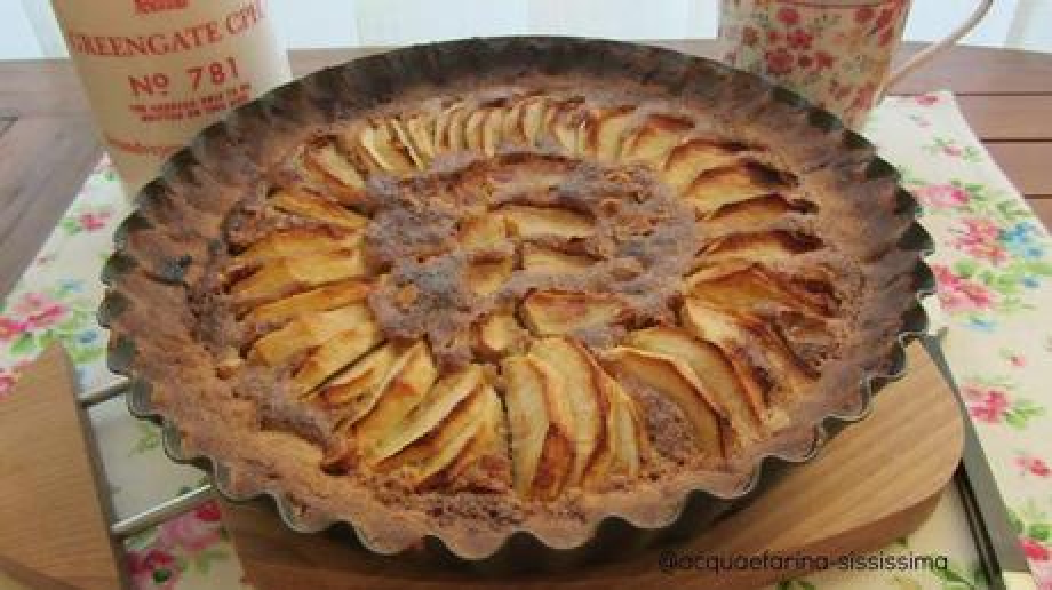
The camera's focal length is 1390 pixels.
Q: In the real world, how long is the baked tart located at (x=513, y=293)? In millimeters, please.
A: Around 280 mm.
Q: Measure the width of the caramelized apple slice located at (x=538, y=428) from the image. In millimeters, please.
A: Around 20 mm.
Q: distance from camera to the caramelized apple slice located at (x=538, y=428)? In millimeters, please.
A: Around 425 mm.
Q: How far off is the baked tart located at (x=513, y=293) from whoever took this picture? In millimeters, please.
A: Around 472 mm.
